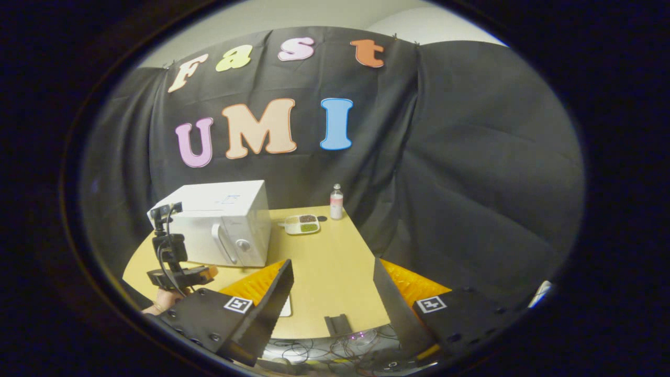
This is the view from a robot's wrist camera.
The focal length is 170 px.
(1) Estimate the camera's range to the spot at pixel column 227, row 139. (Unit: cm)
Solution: About 67.4 centimeters.
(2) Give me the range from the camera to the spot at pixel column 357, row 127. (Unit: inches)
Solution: Looks like 31.6 inches.
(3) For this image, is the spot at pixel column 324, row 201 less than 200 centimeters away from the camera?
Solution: yep
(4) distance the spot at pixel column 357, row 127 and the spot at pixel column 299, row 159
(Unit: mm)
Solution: My estimate is 353 millimeters.
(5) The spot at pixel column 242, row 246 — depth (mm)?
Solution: Somewhere near 415 millimeters.
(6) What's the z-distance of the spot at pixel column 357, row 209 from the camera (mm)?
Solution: Close to 1012 millimeters.
